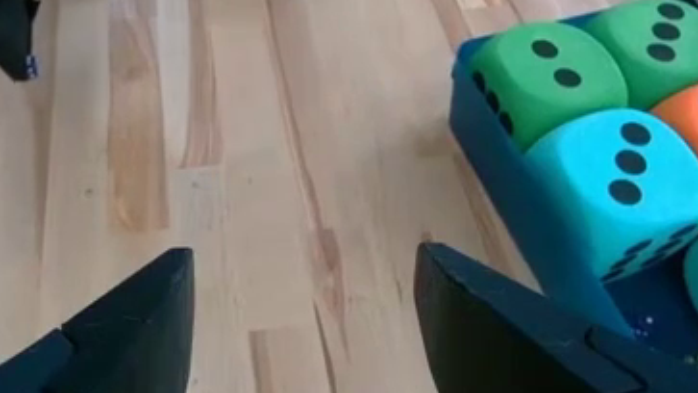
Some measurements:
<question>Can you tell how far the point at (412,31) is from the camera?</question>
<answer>54.2 centimeters.</answer>
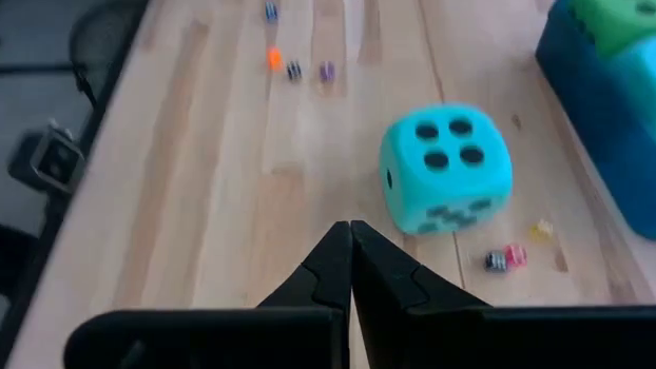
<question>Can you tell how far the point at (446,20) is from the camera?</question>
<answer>42.7 centimeters.</answer>
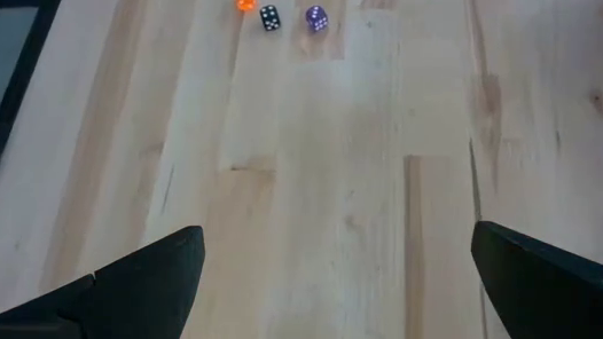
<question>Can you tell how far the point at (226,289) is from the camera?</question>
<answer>23.8 centimeters.</answer>
